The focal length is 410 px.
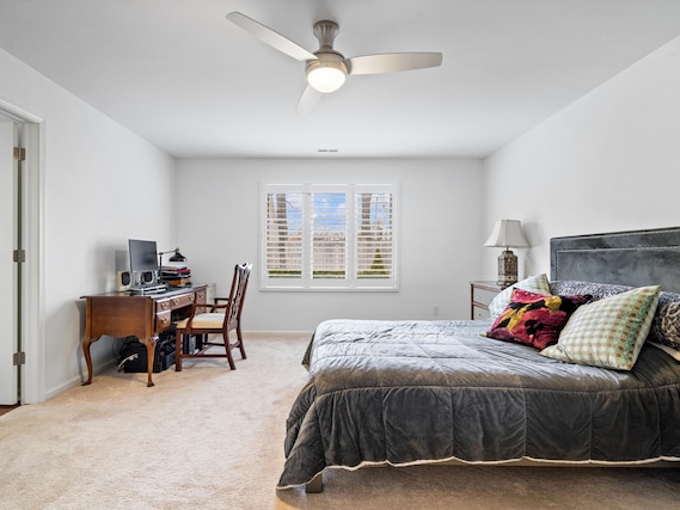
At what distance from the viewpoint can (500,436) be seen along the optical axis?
189 cm

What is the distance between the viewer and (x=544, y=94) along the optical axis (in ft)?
11.3

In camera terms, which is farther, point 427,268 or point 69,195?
point 427,268

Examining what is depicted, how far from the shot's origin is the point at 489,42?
2610 millimetres

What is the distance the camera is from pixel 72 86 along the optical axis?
3.26m

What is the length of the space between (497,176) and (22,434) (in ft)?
17.2

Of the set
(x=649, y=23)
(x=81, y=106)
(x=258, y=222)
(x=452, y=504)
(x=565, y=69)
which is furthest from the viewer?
(x=258, y=222)

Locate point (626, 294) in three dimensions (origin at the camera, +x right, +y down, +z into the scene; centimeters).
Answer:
(159, 22, 232)

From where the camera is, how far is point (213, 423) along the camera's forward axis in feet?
8.96

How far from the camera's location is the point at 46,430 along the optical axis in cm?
259

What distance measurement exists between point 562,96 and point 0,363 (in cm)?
488

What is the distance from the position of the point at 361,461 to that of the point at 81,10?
2732mm

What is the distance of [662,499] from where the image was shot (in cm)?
191

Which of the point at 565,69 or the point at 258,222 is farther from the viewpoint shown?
the point at 258,222

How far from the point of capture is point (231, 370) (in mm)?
3930

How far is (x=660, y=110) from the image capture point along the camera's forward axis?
2702 mm

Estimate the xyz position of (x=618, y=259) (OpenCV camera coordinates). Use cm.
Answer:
(198, 3, 299)

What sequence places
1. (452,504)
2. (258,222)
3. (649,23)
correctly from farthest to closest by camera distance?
(258,222) > (649,23) > (452,504)

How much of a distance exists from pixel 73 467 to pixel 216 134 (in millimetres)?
3395

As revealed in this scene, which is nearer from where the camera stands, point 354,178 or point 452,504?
point 452,504

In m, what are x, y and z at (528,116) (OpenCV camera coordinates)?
(1.80, -1.32, 3.99)

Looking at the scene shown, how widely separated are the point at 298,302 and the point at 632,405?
4.20 meters

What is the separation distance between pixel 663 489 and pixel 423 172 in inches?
171
